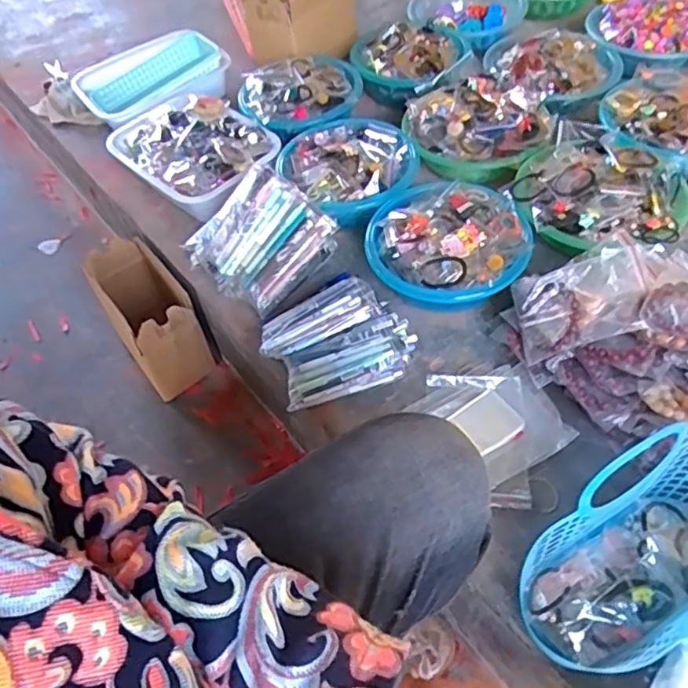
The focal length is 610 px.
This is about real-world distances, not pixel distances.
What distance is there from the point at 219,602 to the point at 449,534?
22.6cm

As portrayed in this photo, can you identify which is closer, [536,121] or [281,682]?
[281,682]

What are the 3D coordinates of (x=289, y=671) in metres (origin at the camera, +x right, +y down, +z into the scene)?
(-0.024, 0.142, 0.263)

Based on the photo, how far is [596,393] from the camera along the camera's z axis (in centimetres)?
71.3

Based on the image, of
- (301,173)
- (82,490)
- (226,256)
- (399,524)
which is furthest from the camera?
(301,173)

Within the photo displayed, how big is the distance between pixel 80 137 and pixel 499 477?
1083mm

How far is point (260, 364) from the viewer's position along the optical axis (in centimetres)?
87.7

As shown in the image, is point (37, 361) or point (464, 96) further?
point (37, 361)

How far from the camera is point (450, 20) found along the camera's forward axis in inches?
50.15

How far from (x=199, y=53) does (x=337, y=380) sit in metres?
0.87

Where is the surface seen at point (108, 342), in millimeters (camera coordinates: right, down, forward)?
(-444, -2, 1148)

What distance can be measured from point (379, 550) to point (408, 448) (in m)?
0.08

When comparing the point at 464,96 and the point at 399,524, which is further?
the point at 464,96

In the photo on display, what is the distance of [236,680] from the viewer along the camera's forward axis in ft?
0.87

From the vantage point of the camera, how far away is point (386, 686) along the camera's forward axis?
0.853 feet

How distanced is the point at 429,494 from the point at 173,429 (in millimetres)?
677

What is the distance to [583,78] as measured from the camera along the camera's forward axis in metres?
1.06

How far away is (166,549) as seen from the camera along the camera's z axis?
11.48 inches

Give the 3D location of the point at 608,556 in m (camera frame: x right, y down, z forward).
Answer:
(0.264, 0.212, 0.608)

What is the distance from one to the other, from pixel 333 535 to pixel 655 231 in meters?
0.65

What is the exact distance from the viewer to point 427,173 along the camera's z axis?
0.98m

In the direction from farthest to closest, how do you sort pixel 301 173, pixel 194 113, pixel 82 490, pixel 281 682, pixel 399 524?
pixel 194 113, pixel 301 173, pixel 399 524, pixel 82 490, pixel 281 682

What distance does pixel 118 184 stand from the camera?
114.0 centimetres
